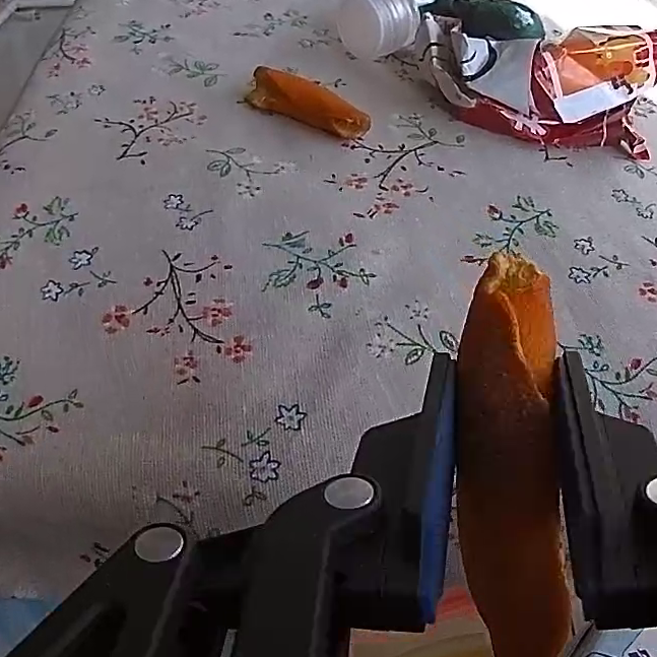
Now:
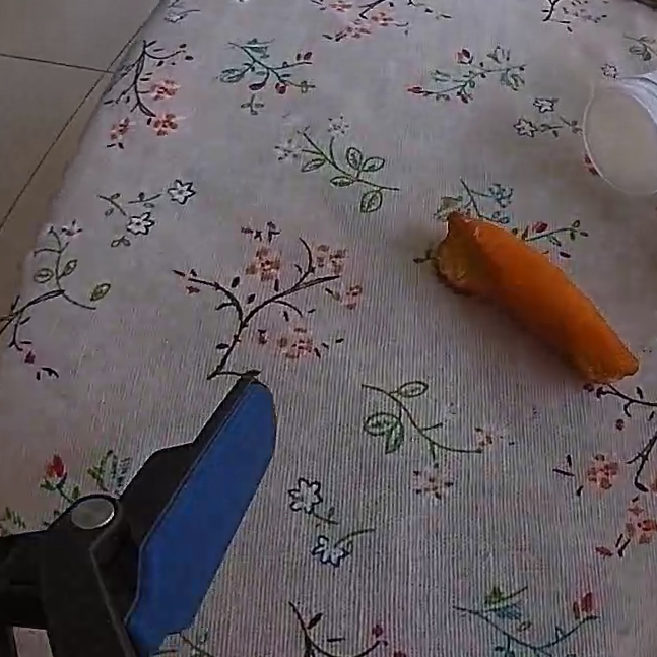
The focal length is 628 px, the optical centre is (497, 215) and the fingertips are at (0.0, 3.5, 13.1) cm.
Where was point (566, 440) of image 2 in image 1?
[331, 167]
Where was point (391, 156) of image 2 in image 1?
[222, 63]
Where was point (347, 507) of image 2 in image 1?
[197, 203]
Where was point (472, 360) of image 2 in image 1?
[274, 139]
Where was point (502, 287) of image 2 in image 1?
[288, 99]
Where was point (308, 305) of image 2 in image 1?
[175, 125]
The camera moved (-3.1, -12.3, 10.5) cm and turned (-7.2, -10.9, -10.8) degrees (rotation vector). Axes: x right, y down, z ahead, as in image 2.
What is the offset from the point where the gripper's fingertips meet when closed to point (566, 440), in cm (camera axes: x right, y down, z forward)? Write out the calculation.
Same point in image 1: (331, 167)
Lens distortion: small
Without the rotation = (331, 167) rotated by (7.2, 10.9, 10.8) degrees = (471, 70)
Parallax in y = 70 − 440 = -370 px
Pixels from centre = 70 − 215 = -145 px
Depth = (focal length × move down − pixels from centre × move ahead) ÷ parallax = (628 × (-12.3) − (-145) × 10.5) ÷ (-370) = (-7724.4 − (-1522.5)) ÷ (-370) = -6201.9 ÷ (-370) = 16.8 cm
Right of the camera ≈ 1.9 cm
Down from the camera ≈ 6.3 cm
Offset = (right, down, depth) − fingertips = (1.9, 6.3, 16.8) − (0.0, 3.5, 13.1) = (1.9, 2.8, 3.7) cm
Is that point where the fingertips would close? no
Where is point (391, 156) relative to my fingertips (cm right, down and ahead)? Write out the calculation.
Same point in image 1: (222, 63)
Lens distortion: too large to triangulate
Depth ≈ 21.1 cm
Right of the camera = (x − centre x) × depth ÷ focal length = (391 − 497) × 21.1 ÷ 628 = -3.6 cm
Down from the camera = (y − centre y) × depth ÷ focal length = (156 − 215) × 21.1 ÷ 628 = -2.0 cm
Offset = (right, down, depth) − fingertips = (-3.6, -2.0, 21.1) − (0.0, 3.5, 13.1) = (-3.6, -5.5, 8.0) cm
Is that point where the fingertips would close? no
